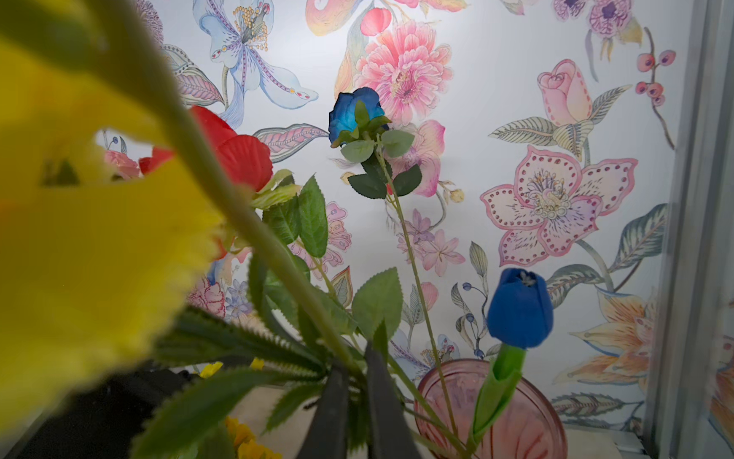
Input: How far into the scene is pixel 526,139, counting from the camera?
Output: Maybe 35.8 centimetres.
Input: Looking at this photo, what's the depth of pixel 585,61?
Output: 32.3 centimetres.
Input: Depth to pixel 583,75, please.
Output: Close to 32.8 centimetres.
Input: Tell me the distance from the viewpoint to pixel 667,298.
Output: 36.3 centimetres.
Input: Next, the distance between pixel 585,61 and pixel 526,139.
Output: About 9.5 centimetres apart.
